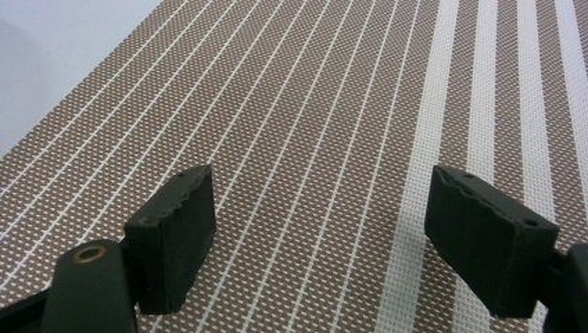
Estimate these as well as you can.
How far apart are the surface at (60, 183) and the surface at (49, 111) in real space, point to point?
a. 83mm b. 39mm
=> b
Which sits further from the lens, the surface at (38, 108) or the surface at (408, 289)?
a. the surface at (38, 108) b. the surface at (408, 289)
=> a
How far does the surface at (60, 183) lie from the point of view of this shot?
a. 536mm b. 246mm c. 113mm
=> c
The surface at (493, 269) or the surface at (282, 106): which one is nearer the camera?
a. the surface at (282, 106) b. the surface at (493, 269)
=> b
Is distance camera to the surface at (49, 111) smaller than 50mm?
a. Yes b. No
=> b
